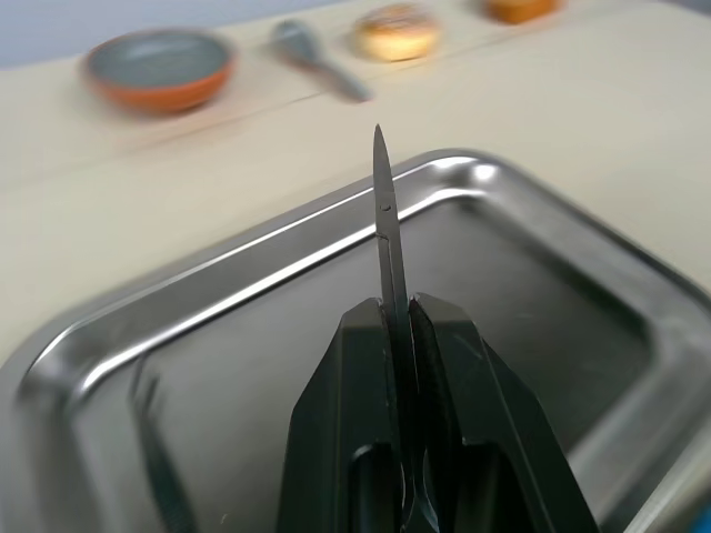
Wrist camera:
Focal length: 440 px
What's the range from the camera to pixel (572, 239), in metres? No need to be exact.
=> 0.29m.
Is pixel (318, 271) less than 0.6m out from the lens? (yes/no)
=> Yes.
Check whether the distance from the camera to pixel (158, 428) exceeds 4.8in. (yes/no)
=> Yes.
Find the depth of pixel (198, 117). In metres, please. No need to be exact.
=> 0.40m.
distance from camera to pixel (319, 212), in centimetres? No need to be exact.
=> 28cm.
